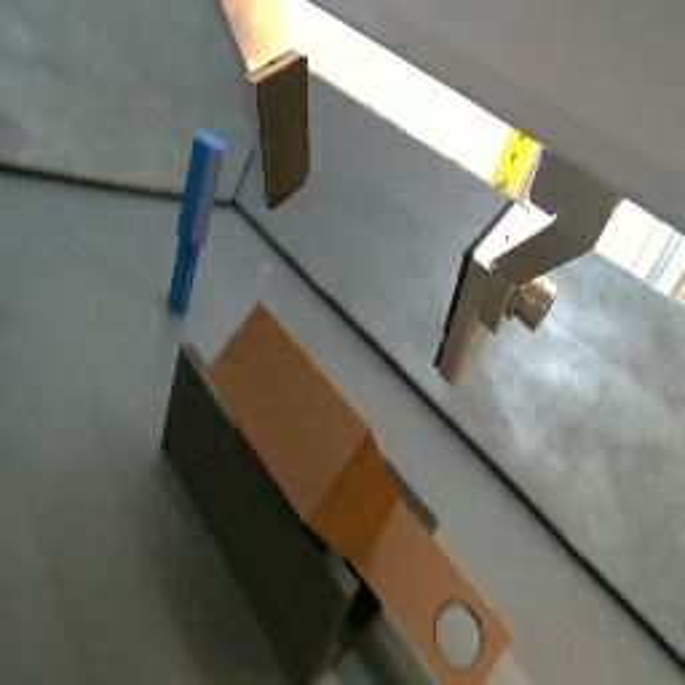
Q: So how far is the surface at (595, 309) from the surface at (68, 215)? Round it. Tell me briefly.
A: Around 18 in.
Q: Tell me the distance from the camera to the surface at (295, 579). Round it. Tell me briefly.
A: Its depth is about 6 in.
Q: I need to know if the surface at (84, 410) is closer than 20 in to the camera. Answer yes or no.
A: yes
